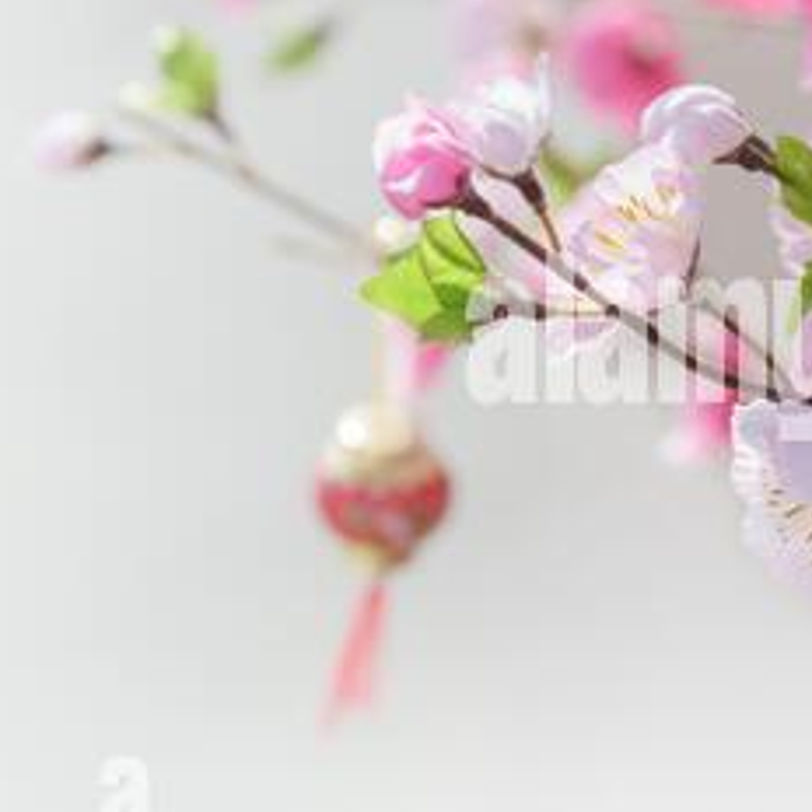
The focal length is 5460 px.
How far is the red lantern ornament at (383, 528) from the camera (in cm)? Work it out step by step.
Edges: (435, 450), (327, 708)
Actual size ≈ 8.0 cm
Apparent size = √((435 − 327)² + (708 − 450)²) = 280 px
Depth = focal length × actual size ÷ apparent size = 5460 × 8.0 ÷ 280 = 156.0 cm
